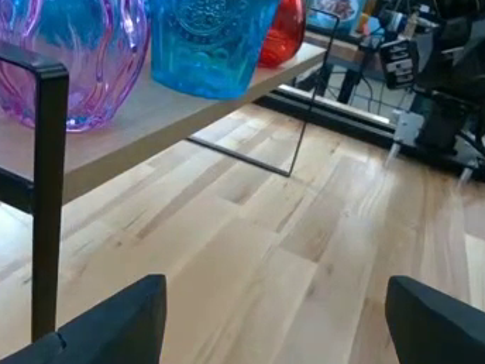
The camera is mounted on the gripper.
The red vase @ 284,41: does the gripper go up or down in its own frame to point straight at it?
up
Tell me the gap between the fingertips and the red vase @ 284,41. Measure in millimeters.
259 mm
